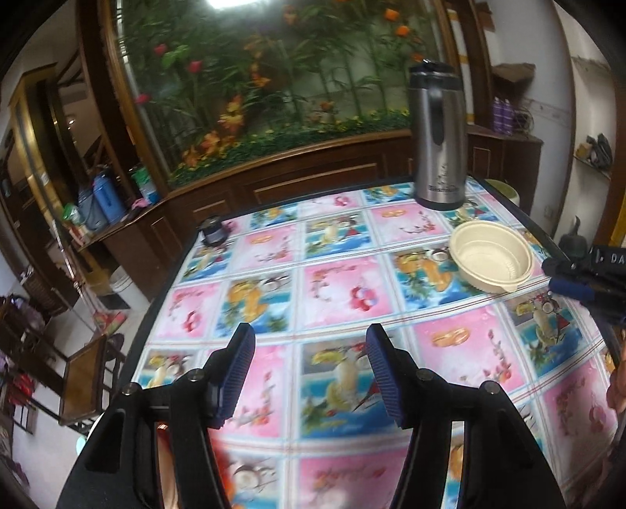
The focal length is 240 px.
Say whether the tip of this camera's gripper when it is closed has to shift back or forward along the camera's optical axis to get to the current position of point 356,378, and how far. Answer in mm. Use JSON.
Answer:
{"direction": "forward", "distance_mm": 116}

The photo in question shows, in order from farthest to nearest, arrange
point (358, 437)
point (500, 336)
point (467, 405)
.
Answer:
1. point (500, 336)
2. point (358, 437)
3. point (467, 405)

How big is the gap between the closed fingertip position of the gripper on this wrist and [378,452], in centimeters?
17.0

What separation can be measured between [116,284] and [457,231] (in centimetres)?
208.9

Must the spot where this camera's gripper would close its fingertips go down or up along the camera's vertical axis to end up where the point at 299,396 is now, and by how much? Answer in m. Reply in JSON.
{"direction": "down", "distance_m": 0.114}

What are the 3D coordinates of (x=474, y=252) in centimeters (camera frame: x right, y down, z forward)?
(27.3, -2.2, 33.4)

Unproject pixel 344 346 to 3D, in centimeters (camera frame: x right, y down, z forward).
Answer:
(4.2, 9.9, 28.2)

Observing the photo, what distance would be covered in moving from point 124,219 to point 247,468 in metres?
1.55

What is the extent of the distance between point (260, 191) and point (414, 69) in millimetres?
1045

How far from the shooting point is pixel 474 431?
5.1cm

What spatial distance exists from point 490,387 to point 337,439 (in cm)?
19.7

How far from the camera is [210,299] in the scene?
40.6 cm

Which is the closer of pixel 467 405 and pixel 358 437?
pixel 467 405

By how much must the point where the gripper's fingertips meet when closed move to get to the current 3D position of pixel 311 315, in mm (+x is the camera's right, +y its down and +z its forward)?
(2, 35, 201)

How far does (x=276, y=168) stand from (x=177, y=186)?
61.7 centimetres

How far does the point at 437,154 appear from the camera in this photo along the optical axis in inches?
14.74

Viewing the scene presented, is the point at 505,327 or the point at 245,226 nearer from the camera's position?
the point at 505,327

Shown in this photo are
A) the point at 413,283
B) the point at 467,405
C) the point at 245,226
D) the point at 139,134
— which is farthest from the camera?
the point at 139,134

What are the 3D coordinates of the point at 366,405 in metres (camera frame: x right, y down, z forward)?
(0.060, 0.149, 0.220)

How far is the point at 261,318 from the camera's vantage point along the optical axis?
0.35 meters

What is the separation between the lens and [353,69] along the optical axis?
2.962ft

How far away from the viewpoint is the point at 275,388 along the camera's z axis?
0.851 feet

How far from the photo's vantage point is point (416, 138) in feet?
1.28

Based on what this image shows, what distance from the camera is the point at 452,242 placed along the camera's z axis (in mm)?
306

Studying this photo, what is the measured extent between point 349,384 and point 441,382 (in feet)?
0.65

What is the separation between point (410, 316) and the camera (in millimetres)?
288

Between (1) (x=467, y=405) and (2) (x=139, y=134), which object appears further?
(2) (x=139, y=134)
